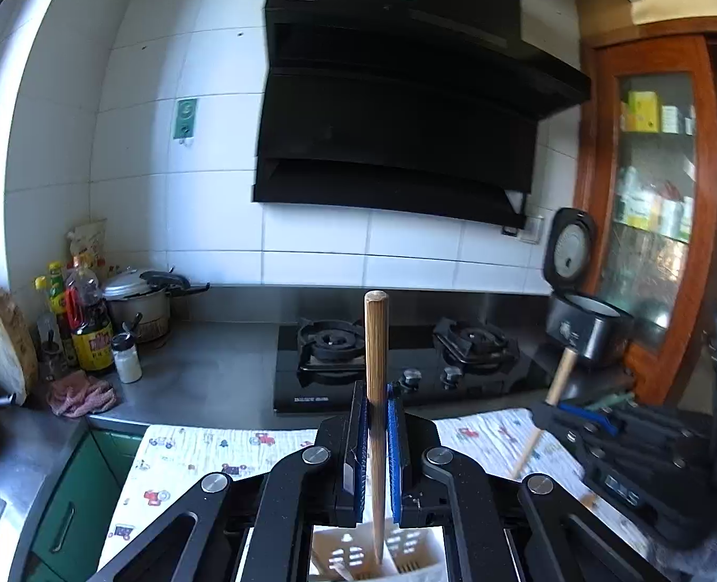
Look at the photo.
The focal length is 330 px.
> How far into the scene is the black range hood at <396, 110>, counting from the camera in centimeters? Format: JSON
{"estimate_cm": 83.1}
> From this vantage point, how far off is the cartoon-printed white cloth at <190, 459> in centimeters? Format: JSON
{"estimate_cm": 43.6}
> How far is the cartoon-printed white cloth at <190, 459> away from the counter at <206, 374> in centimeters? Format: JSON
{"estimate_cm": 29.4}
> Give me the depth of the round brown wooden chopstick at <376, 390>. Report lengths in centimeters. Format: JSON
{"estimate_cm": 10.5}
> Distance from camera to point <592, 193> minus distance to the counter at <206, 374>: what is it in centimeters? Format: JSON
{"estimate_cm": 32.3}
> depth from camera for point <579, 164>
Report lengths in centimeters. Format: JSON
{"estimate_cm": 105.4}
